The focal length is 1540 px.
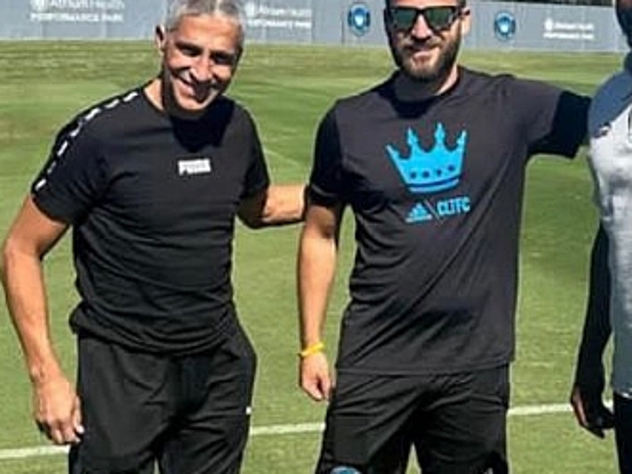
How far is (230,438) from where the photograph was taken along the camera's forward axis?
4.22 metres

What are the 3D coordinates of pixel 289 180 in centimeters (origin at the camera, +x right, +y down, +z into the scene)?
(-29, -62, 1701)

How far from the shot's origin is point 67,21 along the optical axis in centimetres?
5001

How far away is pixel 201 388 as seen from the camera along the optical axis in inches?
162

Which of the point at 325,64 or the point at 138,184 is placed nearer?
the point at 138,184

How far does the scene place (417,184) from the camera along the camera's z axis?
3.89 meters

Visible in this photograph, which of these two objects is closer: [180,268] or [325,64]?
[180,268]

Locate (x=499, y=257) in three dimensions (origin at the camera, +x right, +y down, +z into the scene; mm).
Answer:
(481, 53, 4019)

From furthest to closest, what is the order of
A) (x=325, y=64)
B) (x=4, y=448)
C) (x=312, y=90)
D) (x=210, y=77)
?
(x=325, y=64) > (x=312, y=90) > (x=4, y=448) > (x=210, y=77)

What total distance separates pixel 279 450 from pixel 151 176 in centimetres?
305

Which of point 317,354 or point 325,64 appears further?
point 325,64

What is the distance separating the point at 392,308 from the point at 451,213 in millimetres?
293

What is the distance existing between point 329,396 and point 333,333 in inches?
194

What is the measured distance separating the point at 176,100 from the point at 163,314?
1.84 ft

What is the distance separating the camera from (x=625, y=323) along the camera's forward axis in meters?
3.63

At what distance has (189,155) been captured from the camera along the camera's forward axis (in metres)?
3.98

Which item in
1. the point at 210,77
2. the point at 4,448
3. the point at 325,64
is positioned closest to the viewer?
the point at 210,77

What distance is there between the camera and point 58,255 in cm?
1224

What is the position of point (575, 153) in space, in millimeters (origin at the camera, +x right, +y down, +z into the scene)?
(690, -221, 4063)

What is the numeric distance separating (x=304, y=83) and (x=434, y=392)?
111 ft

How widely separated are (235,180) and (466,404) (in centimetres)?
85

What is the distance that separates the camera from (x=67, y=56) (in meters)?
44.6

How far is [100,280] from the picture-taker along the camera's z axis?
4055 mm
